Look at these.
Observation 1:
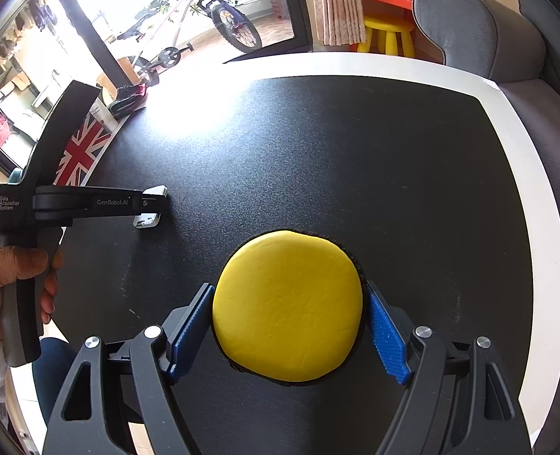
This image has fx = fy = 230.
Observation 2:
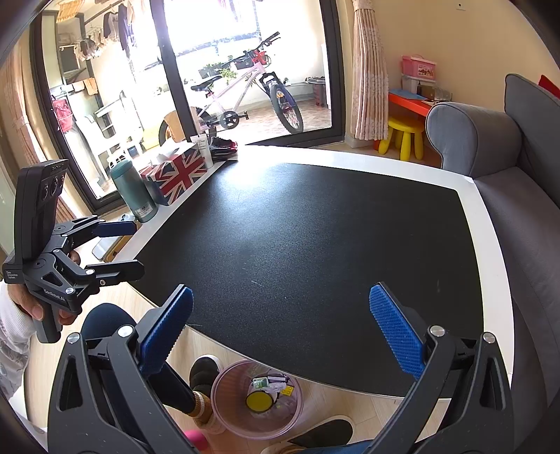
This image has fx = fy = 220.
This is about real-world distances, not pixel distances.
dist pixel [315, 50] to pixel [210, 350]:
113.9 inches
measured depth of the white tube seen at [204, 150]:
22.1 inches
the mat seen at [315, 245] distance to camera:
13.5 inches
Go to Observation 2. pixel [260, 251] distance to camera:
13.9 inches
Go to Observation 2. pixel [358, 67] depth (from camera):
39.7 inches
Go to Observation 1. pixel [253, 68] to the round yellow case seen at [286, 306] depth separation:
8.8 inches
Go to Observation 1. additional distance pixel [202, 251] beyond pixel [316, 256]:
3.6 inches
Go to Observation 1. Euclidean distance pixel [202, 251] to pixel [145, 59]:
62.9 inches
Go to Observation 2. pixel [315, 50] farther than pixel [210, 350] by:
49.0 inches
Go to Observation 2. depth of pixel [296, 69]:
82.1 inches
